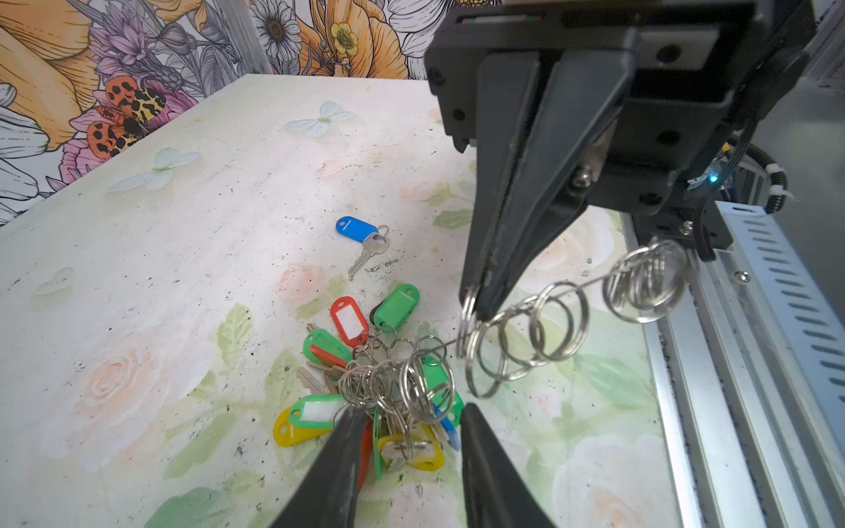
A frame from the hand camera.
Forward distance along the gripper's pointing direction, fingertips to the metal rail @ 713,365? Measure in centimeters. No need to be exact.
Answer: 9
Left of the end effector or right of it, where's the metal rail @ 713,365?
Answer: right
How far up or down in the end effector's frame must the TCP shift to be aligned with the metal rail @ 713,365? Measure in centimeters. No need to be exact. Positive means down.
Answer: 7
